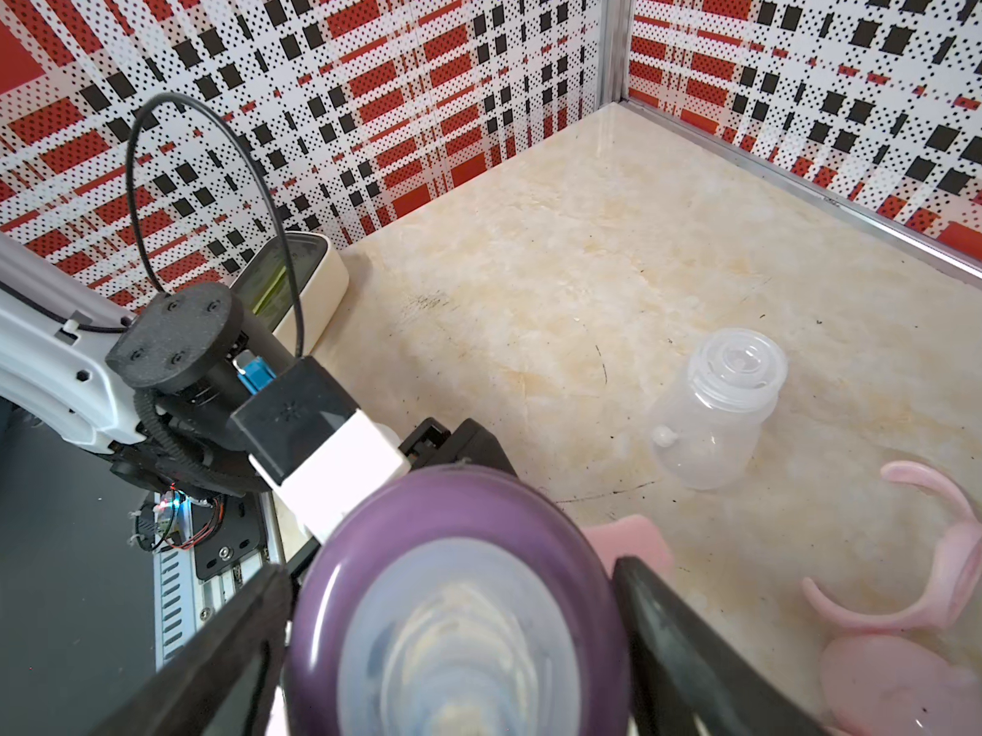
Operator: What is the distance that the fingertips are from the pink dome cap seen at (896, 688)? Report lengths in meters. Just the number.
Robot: 0.330
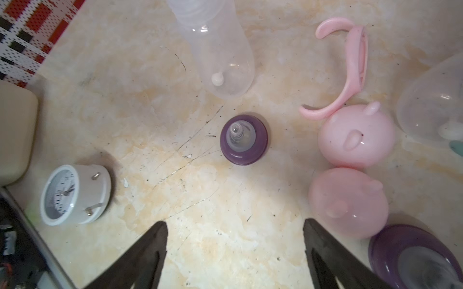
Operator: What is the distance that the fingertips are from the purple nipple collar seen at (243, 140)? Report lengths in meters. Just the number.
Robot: 0.125
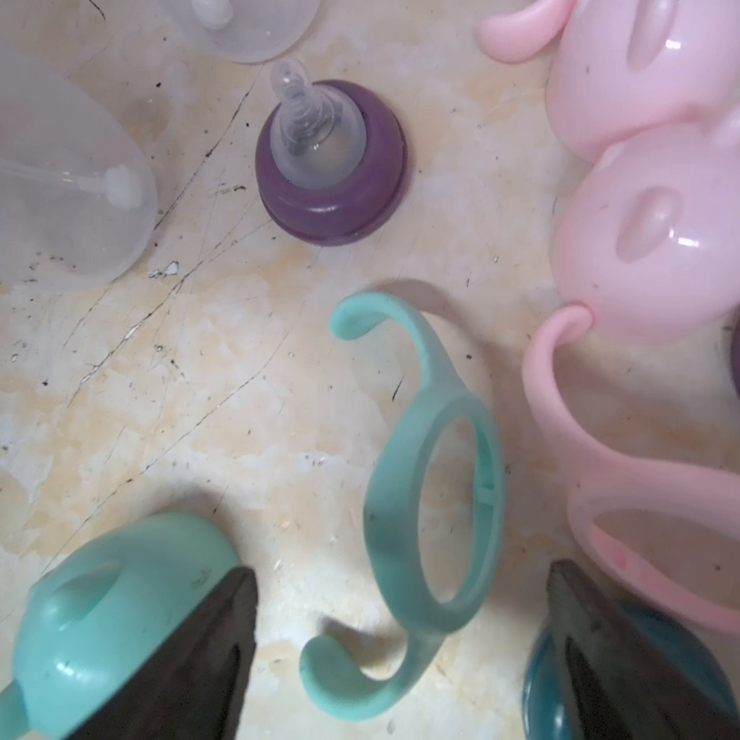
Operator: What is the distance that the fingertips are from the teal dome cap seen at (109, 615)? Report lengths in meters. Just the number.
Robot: 0.096
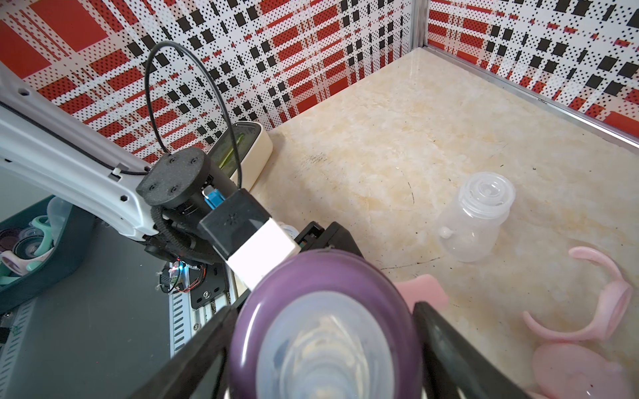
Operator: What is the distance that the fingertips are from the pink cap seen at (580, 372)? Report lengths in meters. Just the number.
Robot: 0.325
